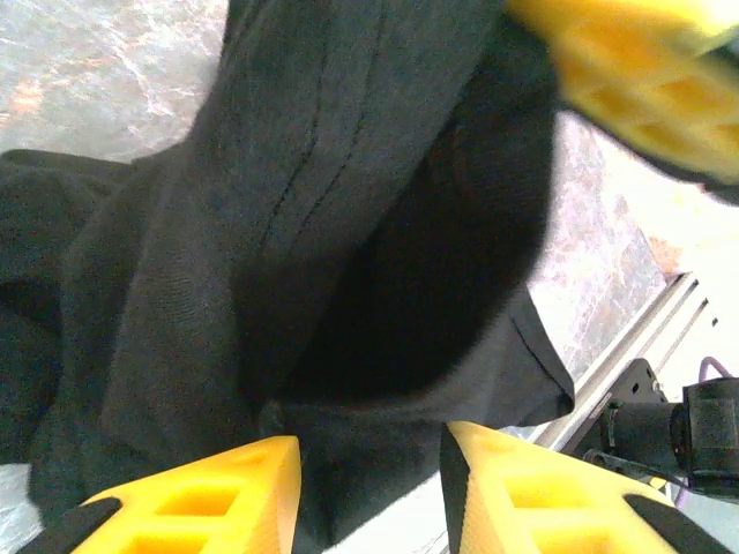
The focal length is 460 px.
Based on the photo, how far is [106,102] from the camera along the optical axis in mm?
265

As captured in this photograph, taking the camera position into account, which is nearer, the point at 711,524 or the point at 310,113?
the point at 310,113

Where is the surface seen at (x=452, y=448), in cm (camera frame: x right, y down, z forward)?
(1.6, 3.1, 8.1)

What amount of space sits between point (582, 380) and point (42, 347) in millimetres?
433

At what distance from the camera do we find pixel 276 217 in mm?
76

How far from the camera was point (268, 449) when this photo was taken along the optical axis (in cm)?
8.0

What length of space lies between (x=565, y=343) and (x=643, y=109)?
41.1cm

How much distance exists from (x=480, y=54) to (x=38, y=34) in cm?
29.8

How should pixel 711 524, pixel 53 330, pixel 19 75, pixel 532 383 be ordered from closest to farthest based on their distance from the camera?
pixel 53 330
pixel 19 75
pixel 532 383
pixel 711 524

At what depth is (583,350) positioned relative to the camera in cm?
45.0

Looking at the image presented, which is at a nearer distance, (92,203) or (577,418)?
(92,203)

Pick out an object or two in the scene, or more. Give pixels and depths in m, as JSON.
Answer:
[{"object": "t-shirt", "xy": [289, 231], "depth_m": 0.078}]

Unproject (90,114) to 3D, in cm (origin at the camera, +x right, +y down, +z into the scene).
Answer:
(-15.7, -9.4, 25.9)

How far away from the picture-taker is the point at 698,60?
48mm

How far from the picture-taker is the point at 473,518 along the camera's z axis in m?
0.07

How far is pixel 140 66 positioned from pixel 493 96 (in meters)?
0.29

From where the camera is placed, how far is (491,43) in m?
0.06

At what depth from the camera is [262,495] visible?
0.07m
